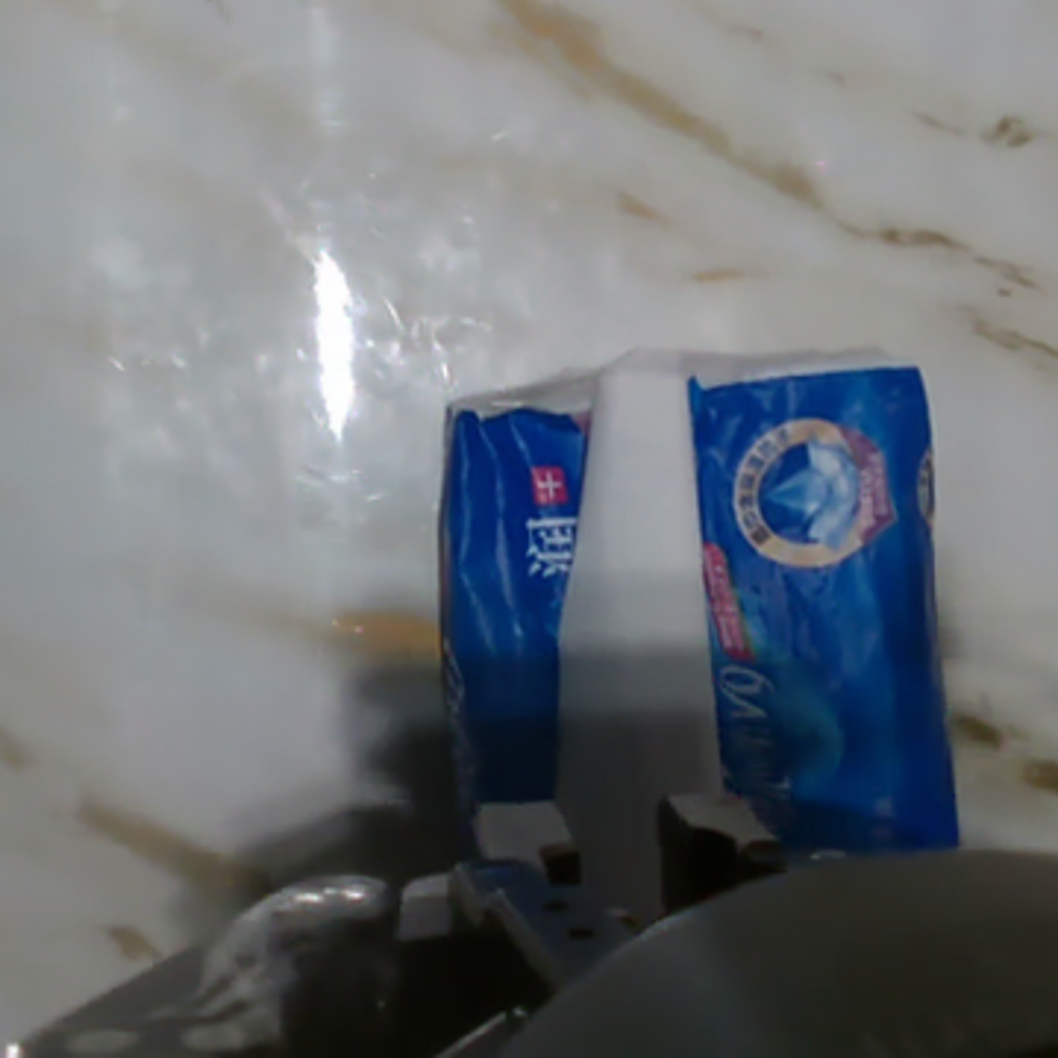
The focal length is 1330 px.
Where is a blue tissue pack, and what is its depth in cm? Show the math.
Location: (812, 424)
Edge pixels: (711, 612), (934, 597)
Size in pixels = √((934 − 711)² + (612 − 597)²) = 224 px
True size ≈ 4.7 cm
Distance from the camera = focal length × true size / size in pixels = 1330 × 4.7 / 224 = 27.9 cm
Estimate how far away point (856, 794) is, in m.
0.273
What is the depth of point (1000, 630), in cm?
31.6
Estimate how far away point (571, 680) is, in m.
0.274
